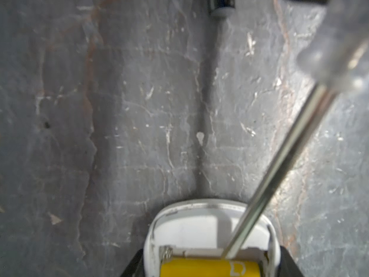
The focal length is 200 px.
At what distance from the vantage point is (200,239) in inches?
3.16

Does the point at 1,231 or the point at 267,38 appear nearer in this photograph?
the point at 267,38

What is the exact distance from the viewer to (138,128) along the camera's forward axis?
0.287 ft

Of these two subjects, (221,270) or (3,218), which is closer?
(221,270)

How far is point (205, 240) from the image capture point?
0.080 meters

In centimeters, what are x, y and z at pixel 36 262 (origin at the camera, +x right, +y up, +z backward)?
(-7.1, -5.7, -10.4)

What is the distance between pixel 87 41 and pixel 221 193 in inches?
3.15

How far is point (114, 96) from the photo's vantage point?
0.086 meters

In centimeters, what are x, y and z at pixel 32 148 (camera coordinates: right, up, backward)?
(-6.3, -0.4, -9.3)

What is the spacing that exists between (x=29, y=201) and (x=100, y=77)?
62 millimetres

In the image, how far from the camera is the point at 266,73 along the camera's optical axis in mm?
78

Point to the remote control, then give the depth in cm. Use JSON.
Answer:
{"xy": [211, 225], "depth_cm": 7.8}

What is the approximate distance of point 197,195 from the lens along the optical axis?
0.090 metres

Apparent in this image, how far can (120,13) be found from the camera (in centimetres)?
8.0

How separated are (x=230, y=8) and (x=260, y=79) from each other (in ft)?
0.087

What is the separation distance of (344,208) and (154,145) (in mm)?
94

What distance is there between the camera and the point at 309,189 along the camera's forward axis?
8.5 cm
